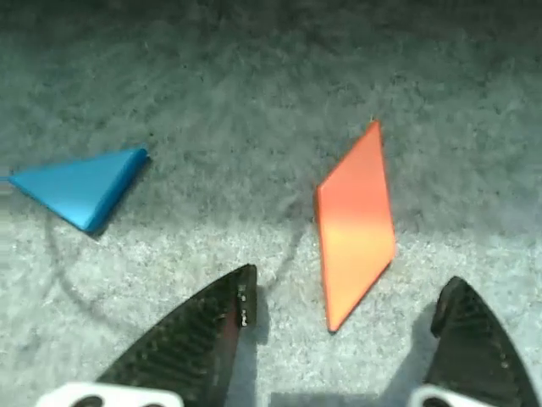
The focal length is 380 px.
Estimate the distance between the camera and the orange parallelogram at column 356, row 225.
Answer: 13.4 cm
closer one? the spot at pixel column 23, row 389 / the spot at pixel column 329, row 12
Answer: the spot at pixel column 23, row 389
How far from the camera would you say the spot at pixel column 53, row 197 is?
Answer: 13.2 cm
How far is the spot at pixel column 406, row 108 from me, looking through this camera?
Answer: 15.2 cm
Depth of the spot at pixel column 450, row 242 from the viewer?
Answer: 14.3 cm
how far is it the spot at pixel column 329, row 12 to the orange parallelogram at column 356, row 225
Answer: 9.0 cm
